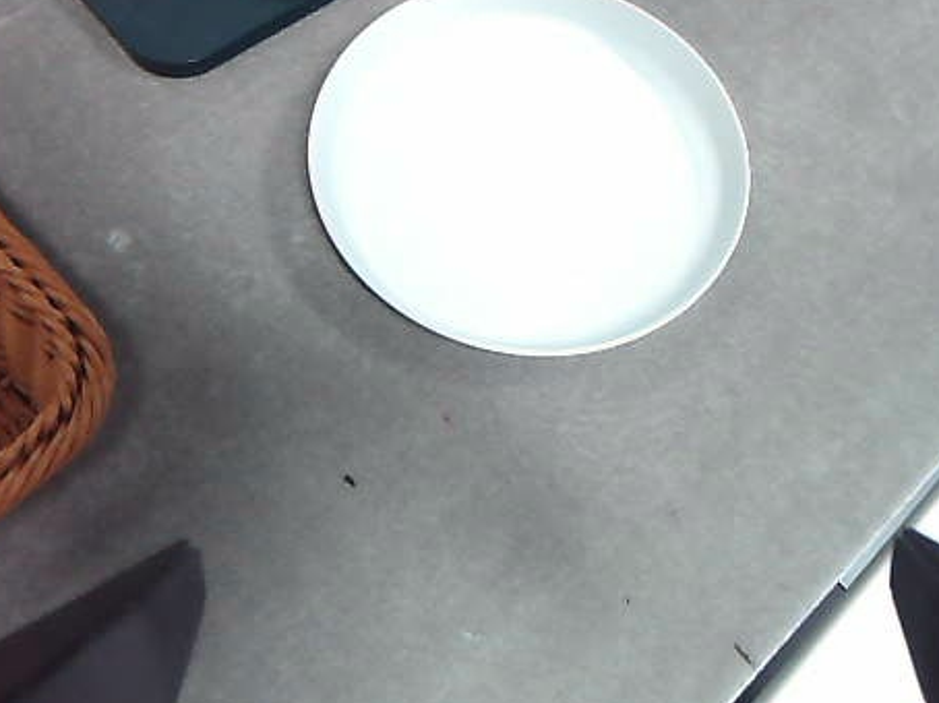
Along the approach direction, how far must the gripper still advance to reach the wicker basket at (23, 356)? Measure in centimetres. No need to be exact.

20

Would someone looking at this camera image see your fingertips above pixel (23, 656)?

yes

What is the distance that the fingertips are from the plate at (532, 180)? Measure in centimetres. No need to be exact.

31

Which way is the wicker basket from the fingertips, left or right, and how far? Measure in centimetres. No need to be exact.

18 to the left

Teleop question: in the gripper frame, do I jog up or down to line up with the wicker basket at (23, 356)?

down

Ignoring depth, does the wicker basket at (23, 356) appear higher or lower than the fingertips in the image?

higher

